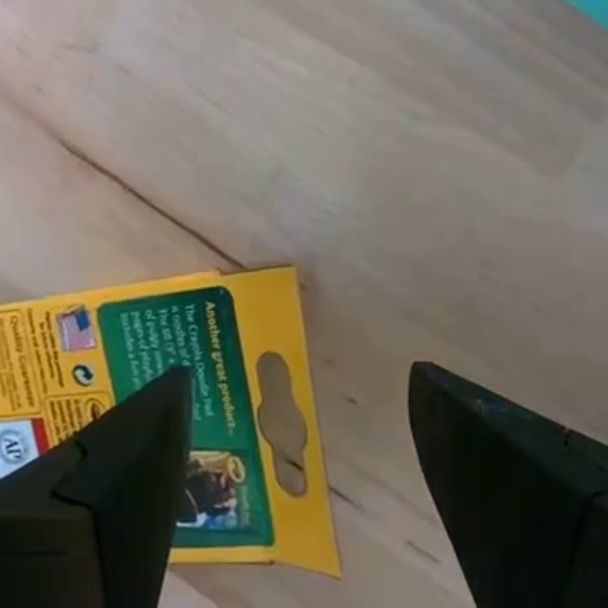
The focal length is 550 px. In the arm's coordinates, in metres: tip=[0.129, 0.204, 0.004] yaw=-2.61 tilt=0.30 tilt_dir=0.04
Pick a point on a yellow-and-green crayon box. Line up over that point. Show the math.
Yellow-and-green crayon box: at (16, 370)
Going straight down, the gripper lands at: (316, 384)
Offset right in the picture ≈ -0.071 m
Offset up in the picture ≈ -0.002 m
Picture right, in the arm's axes = (cos(yaw), sin(yaw)) = (cos(-2.61), sin(-2.61)) = (-0.862, -0.507)
Picture up, in the arm's axes = (-sin(yaw), cos(yaw)) = (0.507, -0.862)
Move = offset right × picture right + offset up × picture up = -0.071 × (-0.862, -0.507) + (-0.002) × (0.507, -0.862) = (0.060, 0.038) m
Target = tip + move = (0.129, 0.204) + (0.060, 0.038) = (0.189, 0.242) m
Distance to move = √(0.060² + 0.038²) = 0.071 m
Lined up already (within 0.02 m)? 0.071 ≥ 0.02, so no
